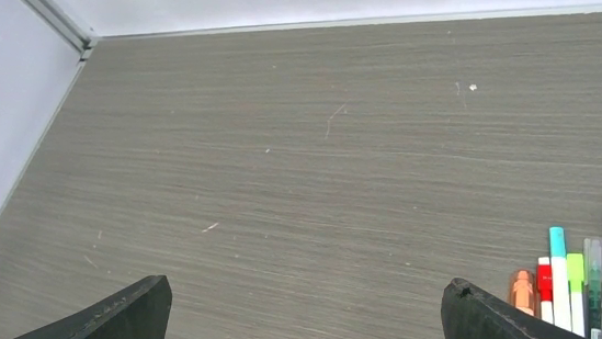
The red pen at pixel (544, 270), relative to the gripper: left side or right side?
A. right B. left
A. right
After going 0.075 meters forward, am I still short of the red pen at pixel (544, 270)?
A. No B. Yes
B. Yes
